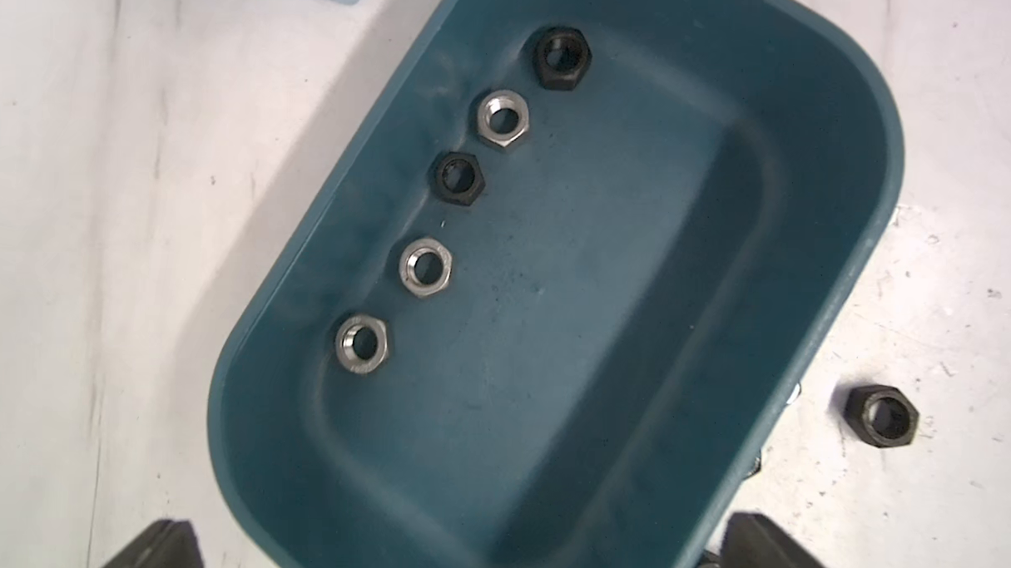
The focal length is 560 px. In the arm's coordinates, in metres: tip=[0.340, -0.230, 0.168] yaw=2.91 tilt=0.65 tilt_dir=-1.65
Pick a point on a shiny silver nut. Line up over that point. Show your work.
Shiny silver nut: at (362, 348)
Where the gripper would land: (475, 407)
Offset right in the picture: about -0.051 m
Offset up in the picture: about 0.023 m
Picture right, in the arm's axes = (cos(yaw), sin(yaw)) = (cos(2.91), sin(2.91)) = (-0.973, 0.230)
Picture up, in the arm's axes = (-sin(yaw), cos(yaw)) = (-0.230, -0.973)
Move = offset right * picture right + offset up * picture up = -0.051 * (-0.973, 0.230) + 0.023 * (-0.230, -0.973) = (0.044, -0.034) m
Target = tip + move = (0.340, -0.230) + (0.044, -0.034) = (0.384, -0.264) m
Distance to move = sqrt(0.044^2 + (-0.034)^2) = 0.056 m
Lined up already (within 0.02 m)? 0.056 >= 0.02, so no
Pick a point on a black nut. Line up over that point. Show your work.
Black nut: at (884, 417)
Where the gripper would land: (475, 407)
Offset right in the picture: about 0.163 m
Offset up in the picture: about -0.003 m
Picture right, in the arm's axes = (cos(yaw), sin(yaw)) = (cos(2.91), sin(2.91)) = (-0.973, 0.230)
Picture up, in the arm's axes = (-sin(yaw), cos(yaw)) = (-0.230, -0.973)
Move = offset right * picture right + offset up * picture up = 0.163 * (-0.973, 0.230) + (-0.003) * (-0.230, -0.973) = (-0.158, 0.040) m
Target = tip + move = (0.340, -0.230) + (-0.158, 0.040) = (0.182, -0.190) m
Distance to move = sqrt((-0.158)^2 + 0.040^2) = 0.163 m
Lined up already (within 0.02 m)? 0.163 >= 0.02, so no
